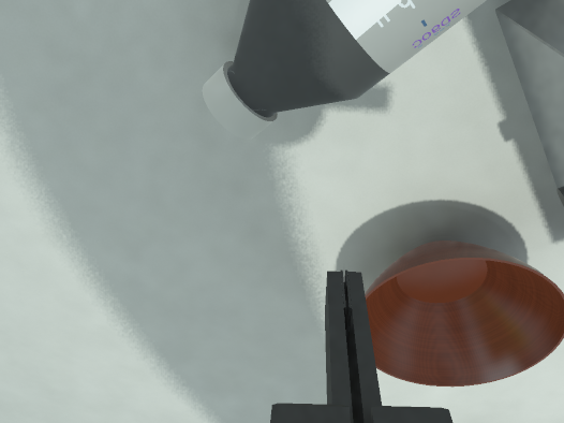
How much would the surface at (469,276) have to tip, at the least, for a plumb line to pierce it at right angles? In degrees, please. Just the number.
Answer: 0
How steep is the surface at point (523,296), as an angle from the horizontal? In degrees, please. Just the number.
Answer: 55
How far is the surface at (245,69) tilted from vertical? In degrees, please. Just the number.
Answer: 47
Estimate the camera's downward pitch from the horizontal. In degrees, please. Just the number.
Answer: 51
